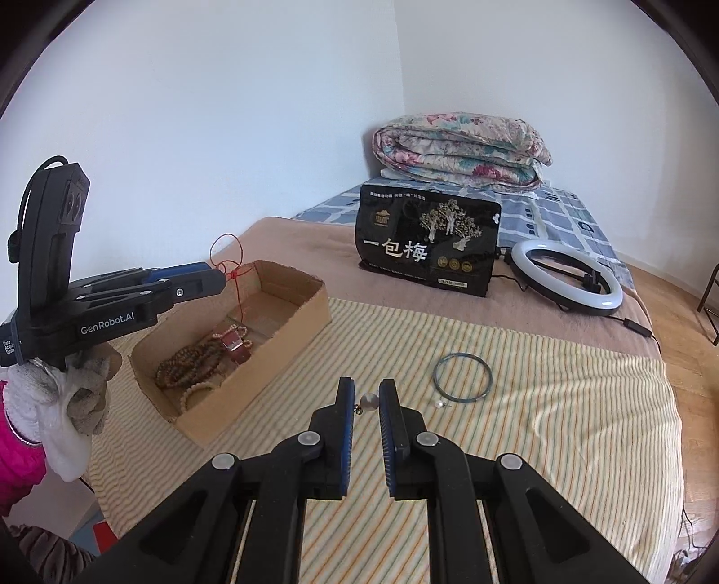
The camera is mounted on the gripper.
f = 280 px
Input: Is point (410, 400) farther from the camera than point (471, 451), or is it the other way around?
Output: Point (410, 400)
Input: Is point (233, 267) farther from the camera than point (373, 439), or is it the other way around?
Output: Point (233, 267)
Input: Which is farther away in this picture, point (263, 273) or point (286, 143)?
Output: Point (286, 143)
Input: the depth at point (565, 137) in centimeters? No need to be exact. Spell it out.
Output: Ninety-three centimetres
Input: Please determine how far apart point (263, 273) and point (286, 143) are. Answer in centimeters. No need to be exact. Spell it out.
Output: Fifty-four centimetres
Input: Point (471, 451) is how far from point (373, 439) in centimeters? No need to be exact. Spell it out.
Output: Ten centimetres
